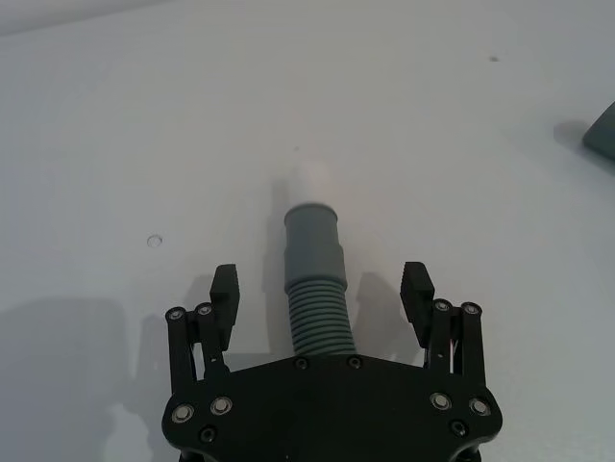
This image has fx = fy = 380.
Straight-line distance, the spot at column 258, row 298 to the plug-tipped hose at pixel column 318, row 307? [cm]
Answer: about 3.8 centimeters
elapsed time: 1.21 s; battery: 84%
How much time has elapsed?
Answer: The elapsed time is 1.21 s.
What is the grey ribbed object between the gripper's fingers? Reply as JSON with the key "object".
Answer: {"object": "hose"}
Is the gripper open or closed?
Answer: The gripper is open, with its two fingers spread apart.
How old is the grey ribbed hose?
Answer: The photo doesn't show how old the hose is, so I can't tell.
